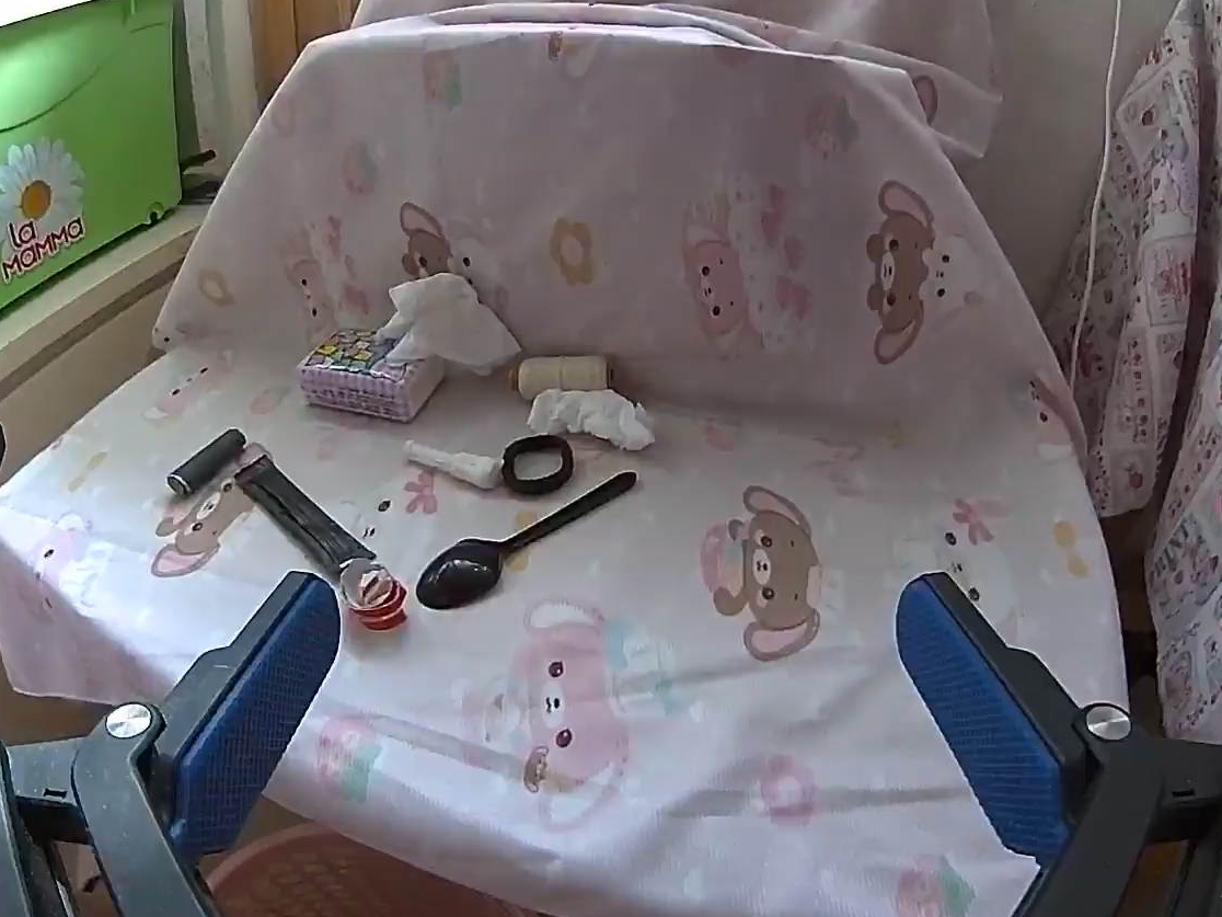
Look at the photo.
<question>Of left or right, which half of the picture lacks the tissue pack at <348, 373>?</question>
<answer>right</answer>
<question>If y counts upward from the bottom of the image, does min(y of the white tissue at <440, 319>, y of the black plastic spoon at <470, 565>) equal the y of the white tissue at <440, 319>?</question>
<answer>no</answer>
